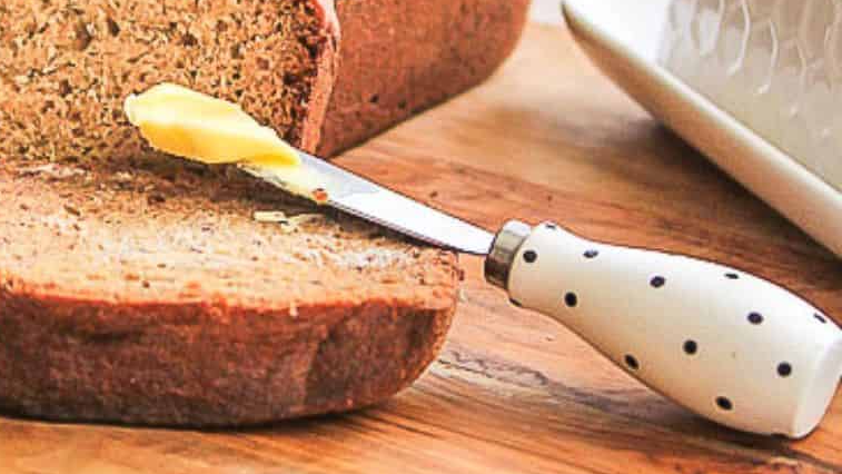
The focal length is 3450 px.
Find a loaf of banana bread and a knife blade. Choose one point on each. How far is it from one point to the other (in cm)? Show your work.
Loaf of banana bread: at (18, 11), depth ~ 64.7 cm
Knife blade: at (373, 204), depth ~ 61.1 cm
Gap in the image plane ~ 7.3 cm
Depth gap = 64.7 - 61.1 = 3.6 cm
Straight-line distance = sqrt(gap in the image plane**2 + depth gap**2) = sqrt(7.3**2 + 3.6**2) = 8.1 cm
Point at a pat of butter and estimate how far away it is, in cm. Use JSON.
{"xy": [204, 129], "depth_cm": 62.1}
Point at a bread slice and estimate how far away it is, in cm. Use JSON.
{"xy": [126, 294], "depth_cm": 57.2}
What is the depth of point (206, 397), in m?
0.573
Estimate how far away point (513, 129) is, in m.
0.739
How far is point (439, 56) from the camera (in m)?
0.743
